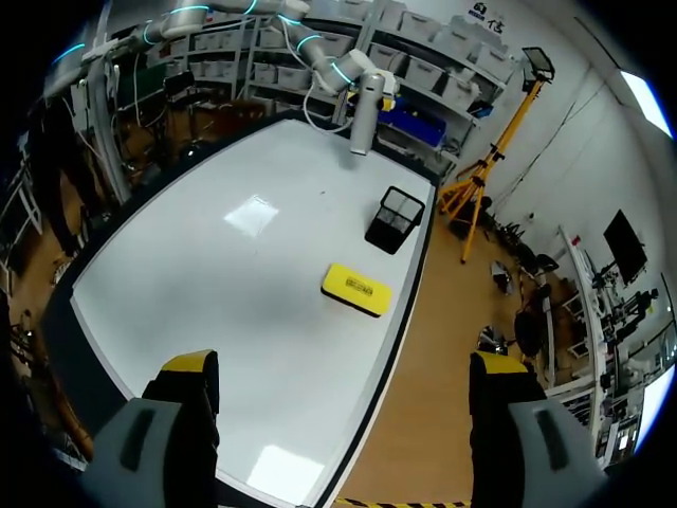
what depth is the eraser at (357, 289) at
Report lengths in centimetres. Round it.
35 centimetres
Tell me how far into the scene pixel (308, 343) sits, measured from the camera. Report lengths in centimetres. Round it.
30 centimetres
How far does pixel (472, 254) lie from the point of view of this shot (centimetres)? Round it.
182 centimetres
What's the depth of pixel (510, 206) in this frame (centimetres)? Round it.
205 centimetres
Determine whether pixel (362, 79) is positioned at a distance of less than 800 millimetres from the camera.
Yes
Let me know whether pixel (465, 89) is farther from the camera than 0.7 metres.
Yes
